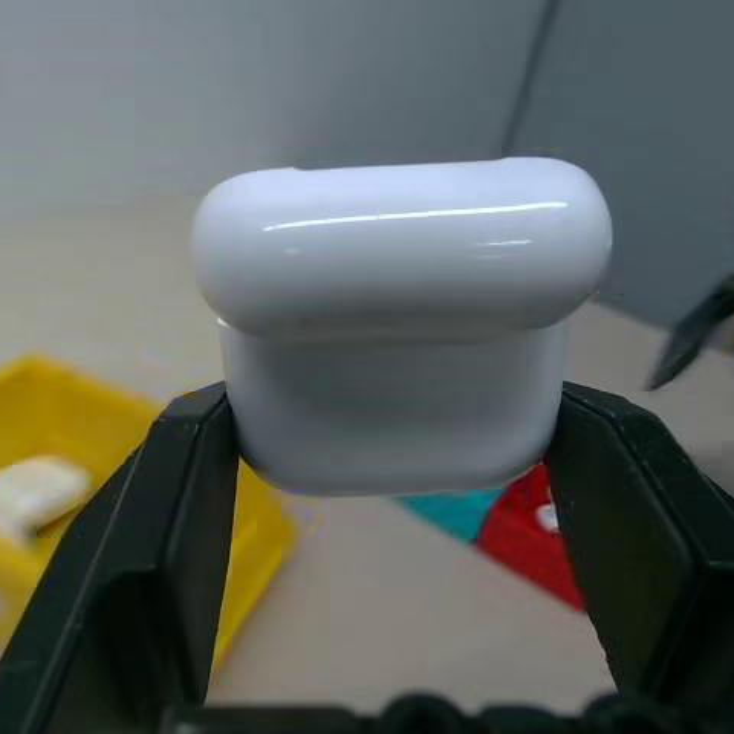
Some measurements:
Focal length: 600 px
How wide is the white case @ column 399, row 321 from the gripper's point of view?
4.5 centimetres

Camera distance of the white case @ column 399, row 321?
7.2 centimetres

